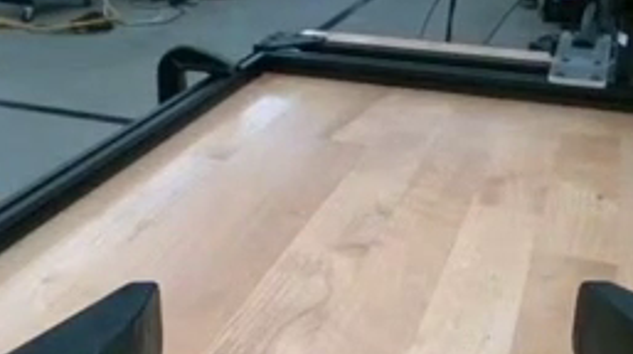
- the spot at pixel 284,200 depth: 21.5in
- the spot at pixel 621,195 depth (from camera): 22.0in
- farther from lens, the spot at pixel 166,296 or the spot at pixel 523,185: the spot at pixel 523,185
